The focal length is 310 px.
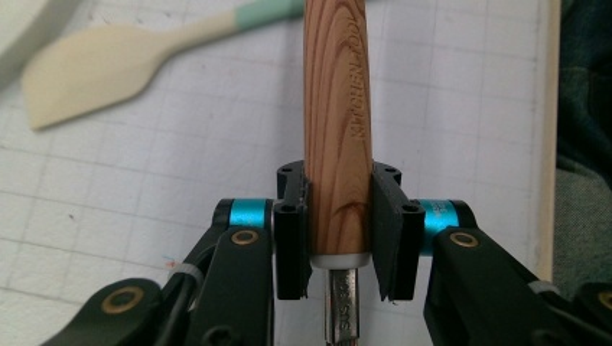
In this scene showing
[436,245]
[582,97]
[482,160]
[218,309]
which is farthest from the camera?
[582,97]

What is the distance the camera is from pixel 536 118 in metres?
0.136

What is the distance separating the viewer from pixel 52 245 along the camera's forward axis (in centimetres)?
13.4

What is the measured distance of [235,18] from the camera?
143mm

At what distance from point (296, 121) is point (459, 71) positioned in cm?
7.7

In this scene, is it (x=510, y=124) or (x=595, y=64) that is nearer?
(x=510, y=124)

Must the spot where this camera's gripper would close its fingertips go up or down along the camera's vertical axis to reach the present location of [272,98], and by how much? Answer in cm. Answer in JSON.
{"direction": "up", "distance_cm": 4.0}

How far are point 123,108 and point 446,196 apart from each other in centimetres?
14.9

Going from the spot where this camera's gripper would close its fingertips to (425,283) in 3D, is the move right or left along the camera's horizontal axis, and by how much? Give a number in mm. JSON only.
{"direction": "right", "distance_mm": 35}

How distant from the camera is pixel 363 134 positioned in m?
0.089

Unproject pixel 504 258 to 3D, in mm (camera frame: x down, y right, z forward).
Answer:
(18, 41, 64)

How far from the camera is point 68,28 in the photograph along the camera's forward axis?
0.152m

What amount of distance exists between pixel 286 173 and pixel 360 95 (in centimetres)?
3.1

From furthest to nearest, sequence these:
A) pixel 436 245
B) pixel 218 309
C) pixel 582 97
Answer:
pixel 582 97, pixel 436 245, pixel 218 309

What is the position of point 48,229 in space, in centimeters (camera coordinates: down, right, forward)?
(2.6, -11.2, 13.5)

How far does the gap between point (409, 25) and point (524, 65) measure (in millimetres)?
55

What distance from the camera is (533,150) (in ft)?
0.439

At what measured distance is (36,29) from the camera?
0.465ft

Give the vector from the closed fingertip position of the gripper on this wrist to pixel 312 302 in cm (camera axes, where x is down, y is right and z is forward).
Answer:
(4.6, -0.8, 1.4)

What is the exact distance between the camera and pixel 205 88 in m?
0.143

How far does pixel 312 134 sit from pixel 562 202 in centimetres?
20.7

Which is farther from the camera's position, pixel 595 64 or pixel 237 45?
pixel 595 64

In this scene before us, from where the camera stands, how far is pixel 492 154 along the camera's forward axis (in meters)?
0.134

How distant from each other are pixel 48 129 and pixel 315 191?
13.5 cm

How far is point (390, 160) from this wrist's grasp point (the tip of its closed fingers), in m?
0.036

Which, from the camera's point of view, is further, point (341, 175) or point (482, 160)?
point (482, 160)

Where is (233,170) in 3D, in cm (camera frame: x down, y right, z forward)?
(0.0, -3.1, 13.7)
